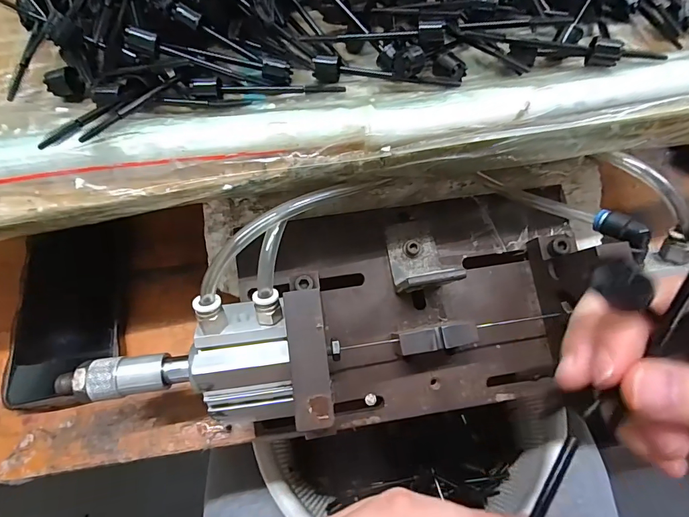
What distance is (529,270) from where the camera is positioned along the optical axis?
28.4 centimetres

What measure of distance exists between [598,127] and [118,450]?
1.215 feet

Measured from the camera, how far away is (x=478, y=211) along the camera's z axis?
291 millimetres

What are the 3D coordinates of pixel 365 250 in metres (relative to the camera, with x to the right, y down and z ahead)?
(0.015, -0.006, 0.284)

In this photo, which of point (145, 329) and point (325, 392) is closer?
point (325, 392)

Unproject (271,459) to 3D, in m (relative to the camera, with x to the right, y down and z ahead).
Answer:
(-0.080, 0.221, 0.428)

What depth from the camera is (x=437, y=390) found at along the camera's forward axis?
26.8 cm

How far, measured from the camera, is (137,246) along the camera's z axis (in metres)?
0.33

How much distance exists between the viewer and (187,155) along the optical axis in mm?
202

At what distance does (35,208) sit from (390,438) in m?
0.43

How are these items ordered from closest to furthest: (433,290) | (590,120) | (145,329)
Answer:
(590,120)
(433,290)
(145,329)

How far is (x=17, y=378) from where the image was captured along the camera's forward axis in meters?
0.28

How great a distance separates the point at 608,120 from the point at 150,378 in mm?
300

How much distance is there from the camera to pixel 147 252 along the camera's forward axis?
1.102 ft

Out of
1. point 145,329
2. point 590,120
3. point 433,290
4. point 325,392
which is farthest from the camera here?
point 145,329

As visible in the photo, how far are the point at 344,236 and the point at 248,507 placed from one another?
0.33 meters

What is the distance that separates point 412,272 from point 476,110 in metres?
0.11

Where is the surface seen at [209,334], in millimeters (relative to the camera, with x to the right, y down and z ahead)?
(-74, 41, 212)

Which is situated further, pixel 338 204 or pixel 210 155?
pixel 338 204

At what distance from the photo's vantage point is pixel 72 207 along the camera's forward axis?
204 mm

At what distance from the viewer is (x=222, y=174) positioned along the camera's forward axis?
208 mm

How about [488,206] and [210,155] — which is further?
[488,206]

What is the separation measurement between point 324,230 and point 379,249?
0.04 meters
